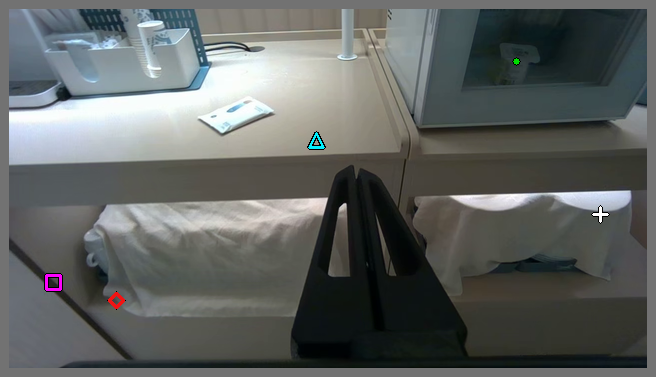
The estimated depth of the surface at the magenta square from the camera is 80.3 centimetres.
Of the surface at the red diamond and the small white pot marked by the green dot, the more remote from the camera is the surface at the red diamond.
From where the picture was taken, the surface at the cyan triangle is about 58.3 centimetres away.
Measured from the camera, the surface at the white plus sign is 77.6 centimetres away.
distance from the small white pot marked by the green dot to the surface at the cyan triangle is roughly 37.6 centimetres
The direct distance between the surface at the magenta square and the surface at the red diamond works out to 16.0 centimetres.
